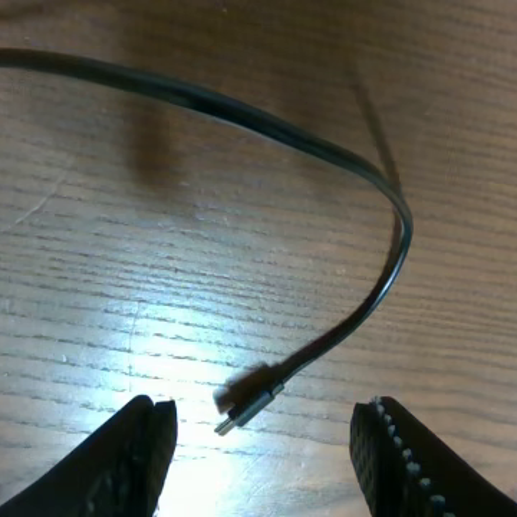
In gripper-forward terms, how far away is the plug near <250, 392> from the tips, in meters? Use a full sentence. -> Ignoring sideways offset, the plug near <250, 392> is ahead of the fingertips along the gripper's axis by 0.06 meters.
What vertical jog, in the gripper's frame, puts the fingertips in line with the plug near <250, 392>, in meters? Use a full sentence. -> The gripper's vertical error to the plug near <250, 392>, expressed in its own frame, is 0.04 meters down.
